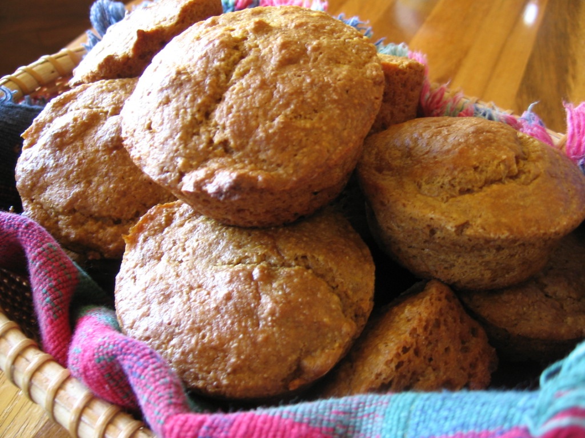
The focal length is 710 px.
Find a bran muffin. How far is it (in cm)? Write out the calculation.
Location: (257, 113)
Opposite edges: (130, 154), (381, 71)
Size in the image = sqrt((381 - 130)^2 + (154 - 71)^2) = 264 px
True size: about 7.5 cm
Distance from the camera = focal length * true size / size in the image = 710 * 7.5 / 264 = 20.2 cm
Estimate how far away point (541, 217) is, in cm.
19.8
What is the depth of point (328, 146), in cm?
19.3
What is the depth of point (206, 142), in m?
0.198
